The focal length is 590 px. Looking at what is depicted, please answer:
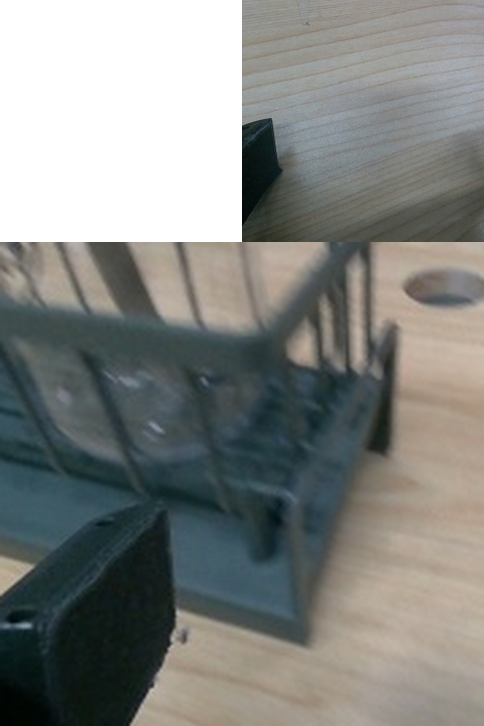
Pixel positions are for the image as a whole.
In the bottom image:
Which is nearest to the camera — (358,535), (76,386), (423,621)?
(76,386)

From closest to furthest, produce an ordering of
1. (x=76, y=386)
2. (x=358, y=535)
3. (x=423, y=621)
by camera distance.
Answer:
(x=76, y=386), (x=423, y=621), (x=358, y=535)

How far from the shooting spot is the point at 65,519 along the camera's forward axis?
21.1 centimetres

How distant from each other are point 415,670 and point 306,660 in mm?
32

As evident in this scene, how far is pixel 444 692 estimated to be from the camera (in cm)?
15.7

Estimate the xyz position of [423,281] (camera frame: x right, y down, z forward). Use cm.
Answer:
(10.5, -11.8, 33.1)

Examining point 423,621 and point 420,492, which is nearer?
point 423,621

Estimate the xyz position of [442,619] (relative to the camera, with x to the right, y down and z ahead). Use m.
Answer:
(0.062, 0.042, 0.173)

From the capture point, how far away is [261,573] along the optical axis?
0.585ft

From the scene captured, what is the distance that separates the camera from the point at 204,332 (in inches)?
4.49

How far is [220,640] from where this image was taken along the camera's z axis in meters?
0.183

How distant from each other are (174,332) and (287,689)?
0.105 metres

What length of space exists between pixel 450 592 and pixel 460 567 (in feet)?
0.035

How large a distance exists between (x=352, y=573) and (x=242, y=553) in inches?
1.49

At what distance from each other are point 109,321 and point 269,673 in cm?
10.6

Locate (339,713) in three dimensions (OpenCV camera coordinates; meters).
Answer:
(0.027, 0.064, 0.159)

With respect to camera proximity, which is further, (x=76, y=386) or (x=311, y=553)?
(x=311, y=553)

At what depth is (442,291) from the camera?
0.320 m

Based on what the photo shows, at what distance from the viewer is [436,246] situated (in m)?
0.365

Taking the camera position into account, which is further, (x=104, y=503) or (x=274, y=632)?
(x=104, y=503)

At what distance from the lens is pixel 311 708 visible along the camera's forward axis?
162 mm

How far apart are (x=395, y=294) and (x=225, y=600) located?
0.730ft

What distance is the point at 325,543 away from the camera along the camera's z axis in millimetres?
180
